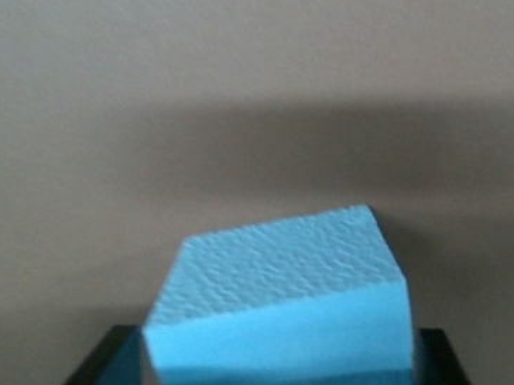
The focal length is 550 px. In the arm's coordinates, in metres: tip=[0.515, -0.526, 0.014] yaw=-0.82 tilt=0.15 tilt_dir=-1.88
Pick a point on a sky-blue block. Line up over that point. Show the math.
Sky-blue block: pixel (278, 326)
Where the gripper would land: (279, 345)
Gap right in the image: about 0.001 m
Gap up in the image: about 0.025 m
Image right, in the arm's axes = (cos(yaw), sin(yaw)) = (cos(-0.82), sin(-0.82)) = (0.682, -0.731)
Image up, in the arm's axes = (-sin(yaw), cos(yaw)) = (0.731, 0.682)
Move = gap right * image right + gap up * image up = 0.001 * (0.682, -0.731) + 0.025 * (0.731, 0.682) = (0.019, 0.016) m
New position = tip + move = (0.515, -0.526) + (0.019, 0.016) = (0.534, -0.510) m
Length of the move = sqrt(0.019^2 + 0.016^2) = 0.025 m
Lined up to begin with (within 0.02 m)? 0.025 >= 0.02, so no
